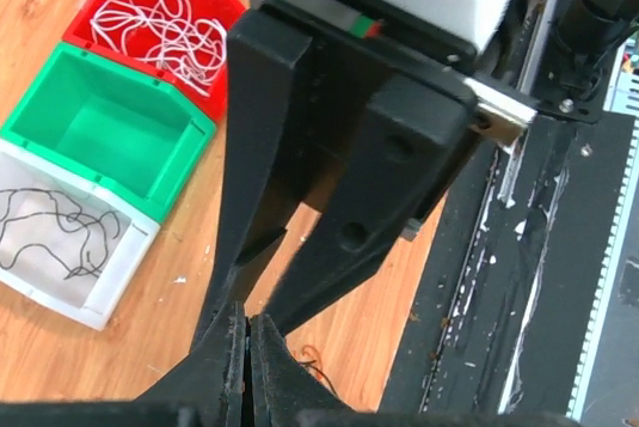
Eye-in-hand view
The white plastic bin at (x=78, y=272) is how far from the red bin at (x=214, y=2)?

31.7 cm.

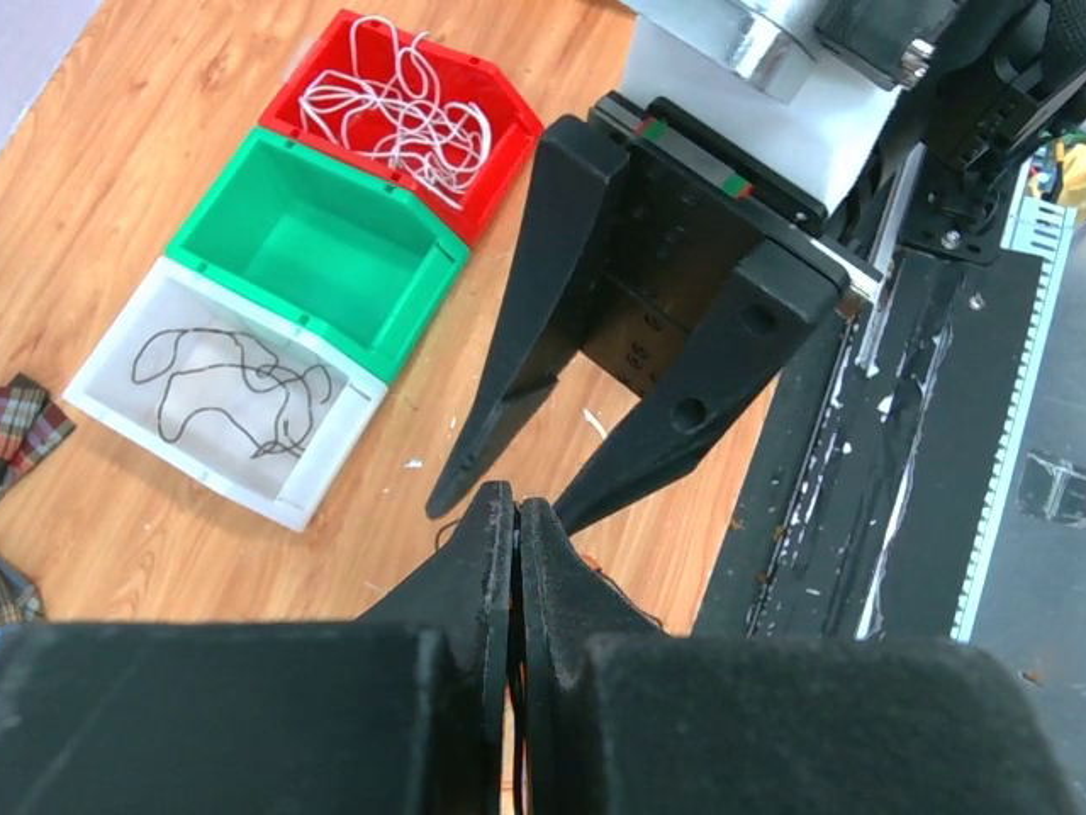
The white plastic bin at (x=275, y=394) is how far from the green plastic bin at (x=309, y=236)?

13.7 cm.

